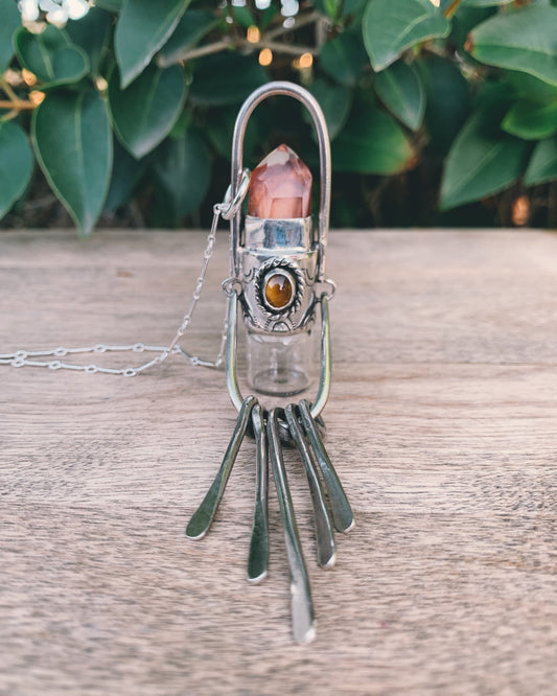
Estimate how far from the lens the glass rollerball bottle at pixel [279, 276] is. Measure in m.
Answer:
Close to 0.167 m.
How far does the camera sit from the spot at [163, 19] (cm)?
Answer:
I'd estimate 21.3 cm.
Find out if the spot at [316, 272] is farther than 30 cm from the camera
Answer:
no
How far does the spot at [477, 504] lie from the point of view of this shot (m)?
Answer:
Close to 0.150 m.
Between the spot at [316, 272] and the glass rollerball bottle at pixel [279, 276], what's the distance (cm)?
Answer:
roughly 1.2 cm
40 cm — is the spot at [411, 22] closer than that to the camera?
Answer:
yes
